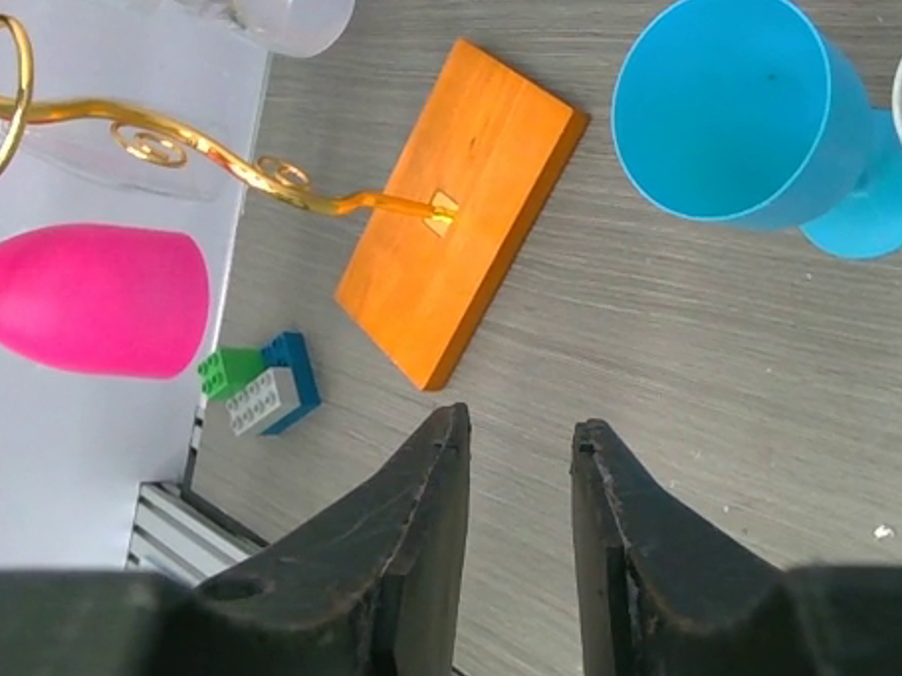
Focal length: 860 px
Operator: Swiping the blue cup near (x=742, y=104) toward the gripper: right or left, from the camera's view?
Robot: Left.
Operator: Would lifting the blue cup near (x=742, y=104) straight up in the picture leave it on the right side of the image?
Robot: Yes.
